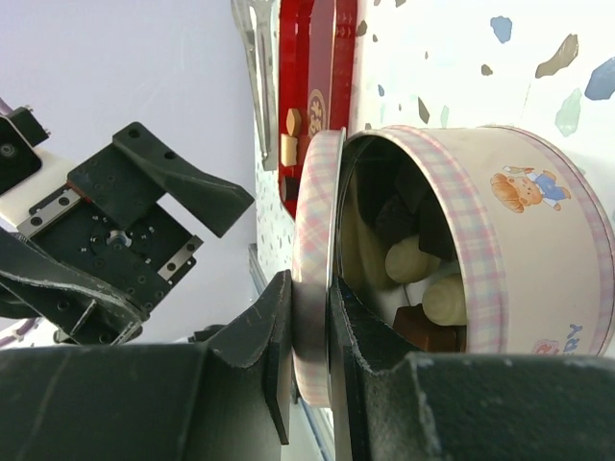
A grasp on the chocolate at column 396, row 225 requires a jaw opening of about 0.02 m.
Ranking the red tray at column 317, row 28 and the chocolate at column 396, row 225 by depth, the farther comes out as the red tray.
